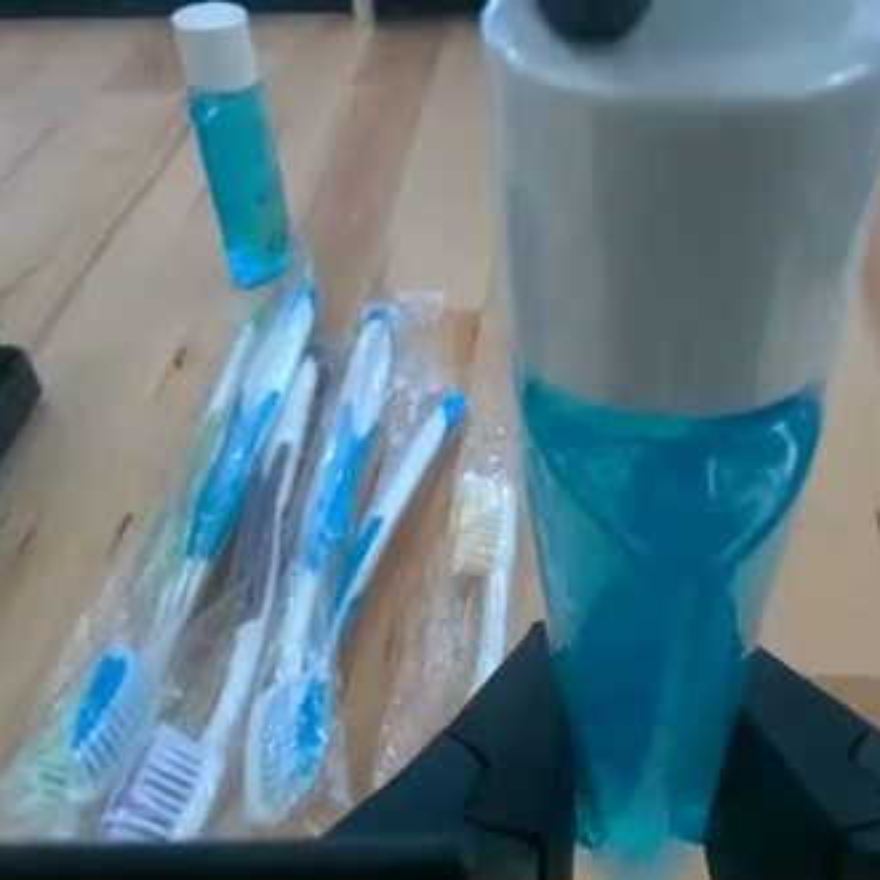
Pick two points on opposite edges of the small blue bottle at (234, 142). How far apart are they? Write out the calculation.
Real size ≈ 2.3 cm
Opposite edges: (201, 149), (269, 136)
Apparent size = √((269 − 201)² + (149 − 136)²) = 69 px
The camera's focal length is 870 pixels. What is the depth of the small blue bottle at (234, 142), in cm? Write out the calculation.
Depth = focal length × real size ÷ apparent size = 870 × 2.3 ÷ 69 = 29.0 cm
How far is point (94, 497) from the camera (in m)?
0.25
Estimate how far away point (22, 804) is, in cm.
17.1
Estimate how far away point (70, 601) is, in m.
0.23
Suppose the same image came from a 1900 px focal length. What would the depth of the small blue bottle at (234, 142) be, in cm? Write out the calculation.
Depth = focal length × real size ÷ apparent size = 1900 × 2.3 ÷ 69 = 63.3 cm
